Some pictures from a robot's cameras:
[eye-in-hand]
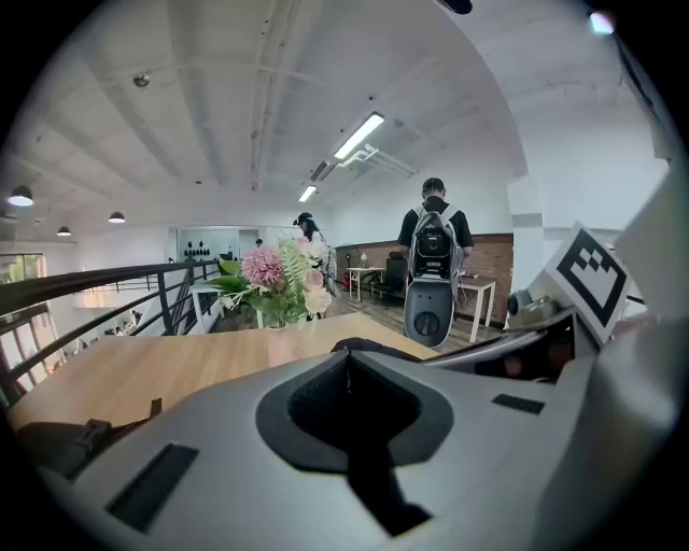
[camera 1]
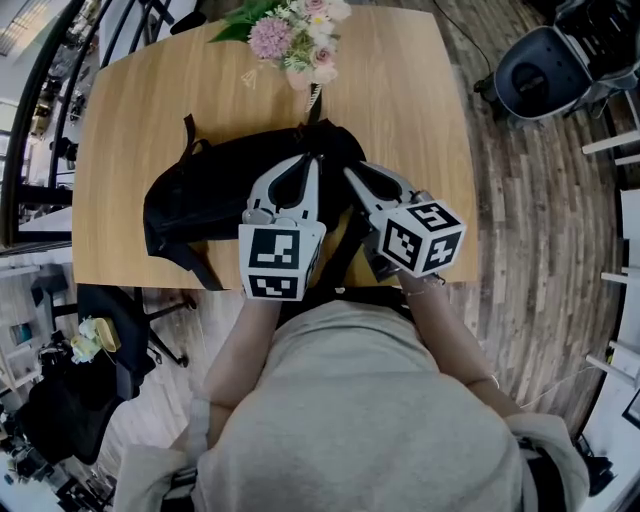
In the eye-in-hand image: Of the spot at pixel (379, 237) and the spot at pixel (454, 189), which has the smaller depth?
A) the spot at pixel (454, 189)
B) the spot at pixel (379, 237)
A)
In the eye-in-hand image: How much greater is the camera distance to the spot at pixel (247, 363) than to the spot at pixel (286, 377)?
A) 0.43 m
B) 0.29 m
B)
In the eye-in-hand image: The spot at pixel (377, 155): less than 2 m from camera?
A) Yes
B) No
B)
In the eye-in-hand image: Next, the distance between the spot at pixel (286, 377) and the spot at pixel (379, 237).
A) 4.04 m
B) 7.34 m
A)
